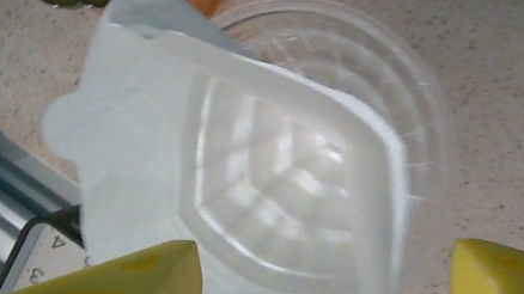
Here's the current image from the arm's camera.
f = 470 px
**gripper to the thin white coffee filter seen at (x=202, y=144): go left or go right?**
Left!

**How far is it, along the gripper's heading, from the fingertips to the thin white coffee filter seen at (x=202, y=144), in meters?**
The thin white coffee filter seen at (x=202, y=144) is 0.064 meters ahead.

